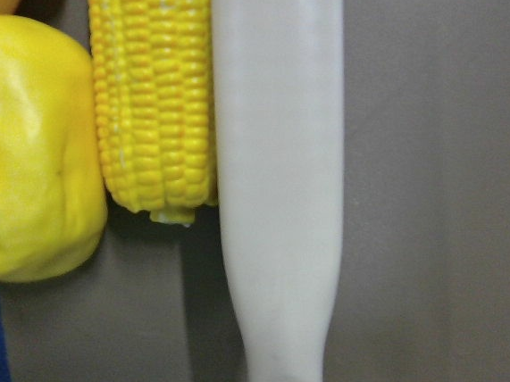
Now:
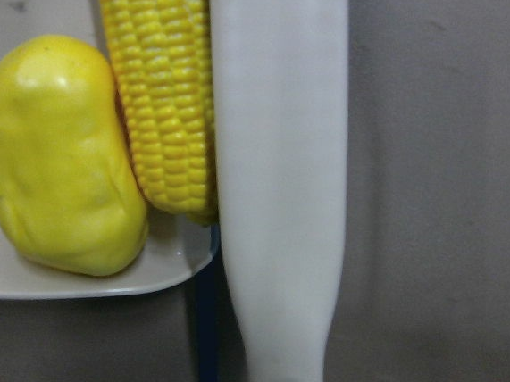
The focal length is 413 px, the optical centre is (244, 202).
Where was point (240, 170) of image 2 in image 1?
moved
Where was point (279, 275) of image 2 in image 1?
moved
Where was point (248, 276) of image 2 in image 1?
moved
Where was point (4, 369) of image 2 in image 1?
out of view
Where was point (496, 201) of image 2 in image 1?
hidden
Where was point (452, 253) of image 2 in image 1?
hidden
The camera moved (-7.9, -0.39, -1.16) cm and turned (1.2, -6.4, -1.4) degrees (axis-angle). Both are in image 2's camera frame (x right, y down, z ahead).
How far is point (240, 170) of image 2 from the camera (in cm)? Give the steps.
In image 1: it moved, so can't triangulate
Estimated depth ~ 11.1 cm
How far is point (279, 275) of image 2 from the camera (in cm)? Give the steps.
In image 1: it moved, so can't triangulate
Estimated depth ~ 11.2 cm
